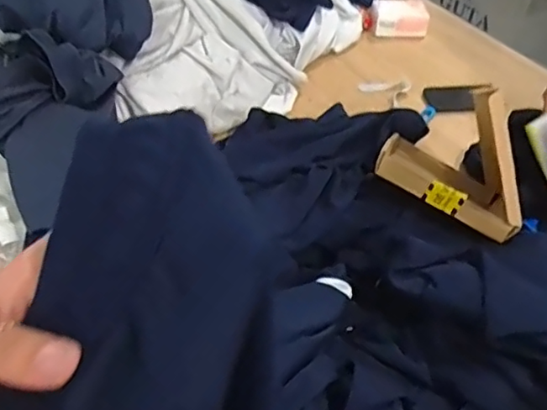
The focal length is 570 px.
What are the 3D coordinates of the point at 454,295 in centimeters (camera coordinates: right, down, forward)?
(20.1, 10.1, 63.9)

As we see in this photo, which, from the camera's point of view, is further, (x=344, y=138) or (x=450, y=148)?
(x=450, y=148)

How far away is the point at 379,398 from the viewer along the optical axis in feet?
1.863

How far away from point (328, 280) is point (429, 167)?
37.1cm

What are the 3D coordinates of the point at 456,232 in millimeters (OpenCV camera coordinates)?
(233, 35, 729)

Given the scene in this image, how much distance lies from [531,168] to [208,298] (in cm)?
81.1

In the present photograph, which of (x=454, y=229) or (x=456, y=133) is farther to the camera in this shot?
(x=456, y=133)

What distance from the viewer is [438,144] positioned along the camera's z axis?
104.9 centimetres

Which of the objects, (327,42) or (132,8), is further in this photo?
(327,42)

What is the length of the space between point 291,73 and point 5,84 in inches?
20.60

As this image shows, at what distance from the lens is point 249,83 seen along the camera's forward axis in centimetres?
105.8

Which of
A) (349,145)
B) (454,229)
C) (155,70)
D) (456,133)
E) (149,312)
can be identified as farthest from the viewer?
(456,133)

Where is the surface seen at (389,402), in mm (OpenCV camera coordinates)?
(116, 198, 571)

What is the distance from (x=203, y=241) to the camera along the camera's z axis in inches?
7.72

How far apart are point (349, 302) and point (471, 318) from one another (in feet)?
0.487

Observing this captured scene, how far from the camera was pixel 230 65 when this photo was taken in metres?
1.038

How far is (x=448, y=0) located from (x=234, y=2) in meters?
1.615

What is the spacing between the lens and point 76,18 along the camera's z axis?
0.924m

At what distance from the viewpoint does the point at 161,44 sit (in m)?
1.004

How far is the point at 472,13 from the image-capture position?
2.323 meters

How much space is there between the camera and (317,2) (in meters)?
1.121

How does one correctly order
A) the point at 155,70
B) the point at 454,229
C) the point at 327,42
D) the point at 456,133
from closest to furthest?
1. the point at 454,229
2. the point at 155,70
3. the point at 456,133
4. the point at 327,42

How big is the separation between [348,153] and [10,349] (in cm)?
74.8
